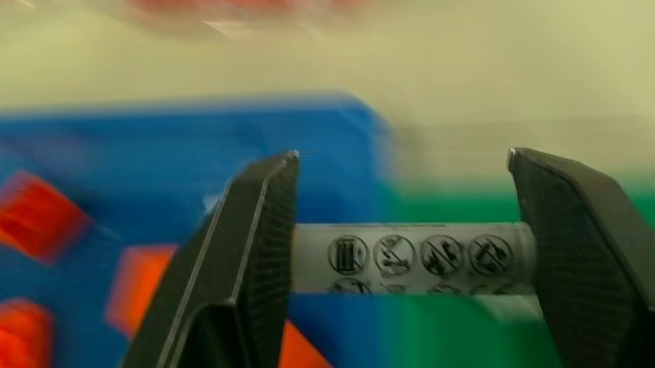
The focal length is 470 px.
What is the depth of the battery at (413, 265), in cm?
8.7
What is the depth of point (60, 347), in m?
0.207
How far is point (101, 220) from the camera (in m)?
0.239
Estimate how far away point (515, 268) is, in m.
0.086
